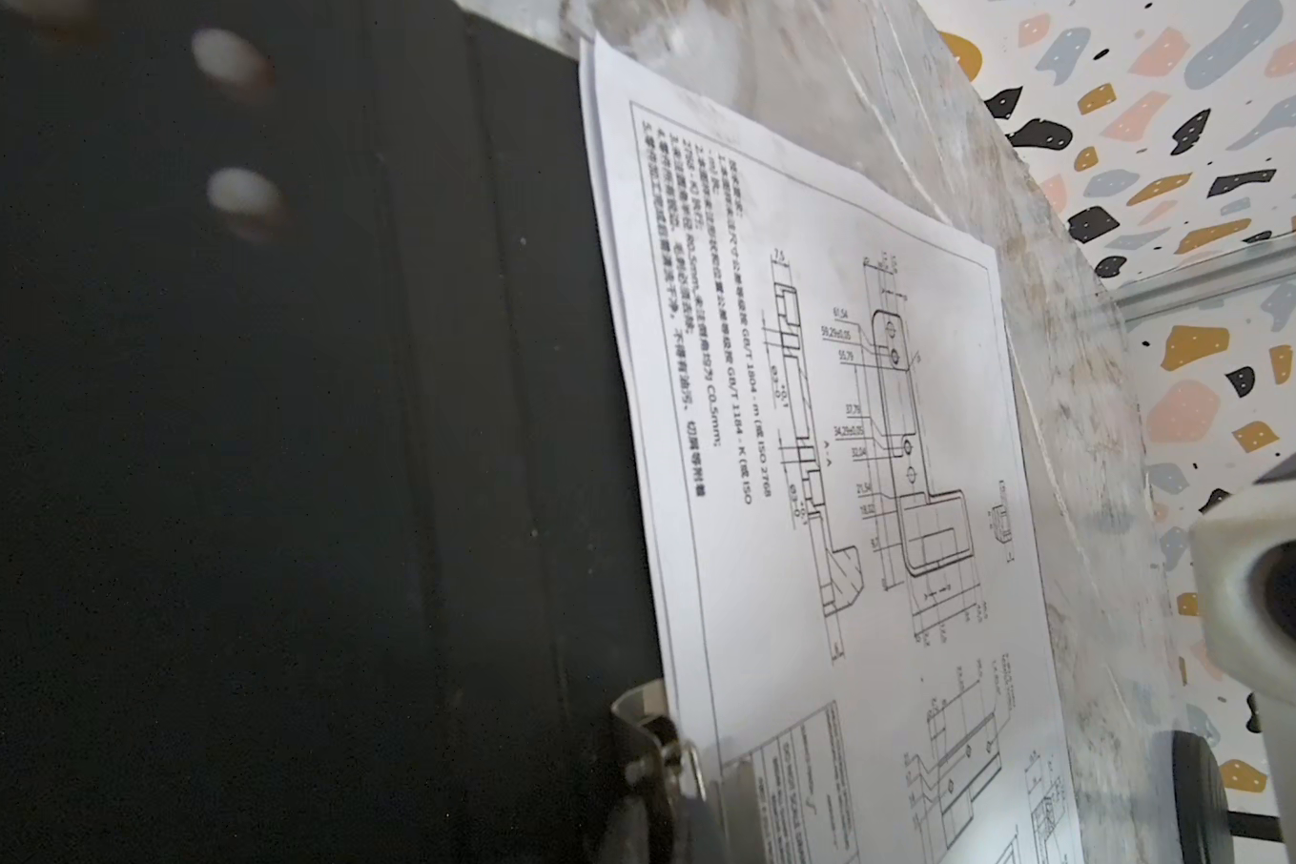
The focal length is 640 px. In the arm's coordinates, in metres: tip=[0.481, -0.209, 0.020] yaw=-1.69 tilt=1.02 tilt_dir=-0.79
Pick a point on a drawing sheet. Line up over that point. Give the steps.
Drawing sheet: at (809, 311)
Where the gripper would land: (641, 842)
Error right in the image ≈ 0.053 m
Error up in the image ≈ 0.102 m
Image right, in the arm's axes = (cos(yaw), sin(yaw)) = (cos(-1.69), sin(-1.69)) = (-0.119, -0.993)
Image up, in the arm's axes = (-sin(yaw), cos(yaw)) = (0.993, -0.119)
Move = error right × image right + error up × image up = 0.053 × (-0.119, -0.993) + 0.102 × (0.993, -0.119) = (0.095, -0.065) m
Target = tip + move = (0.481, -0.209) + (0.095, -0.065) = (0.576, -0.274) m
Length of the move = √(0.095² + (-0.065)²) = 0.115 m
Lined up to begin with (within 0.02 m)? 0.115 ≥ 0.02, so no
